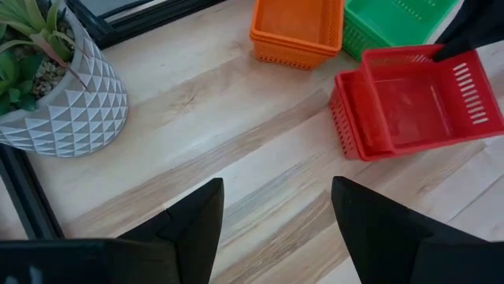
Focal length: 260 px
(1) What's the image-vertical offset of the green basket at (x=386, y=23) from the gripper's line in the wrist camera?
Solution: Up: 102 mm
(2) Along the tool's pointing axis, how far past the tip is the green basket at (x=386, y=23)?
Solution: Around 371 mm
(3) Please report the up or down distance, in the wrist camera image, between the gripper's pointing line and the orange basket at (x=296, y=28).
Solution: Up: 89 mm
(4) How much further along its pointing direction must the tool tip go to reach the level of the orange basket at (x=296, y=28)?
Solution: Around 324 mm
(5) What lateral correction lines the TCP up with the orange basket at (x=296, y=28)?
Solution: Right: 52 mm
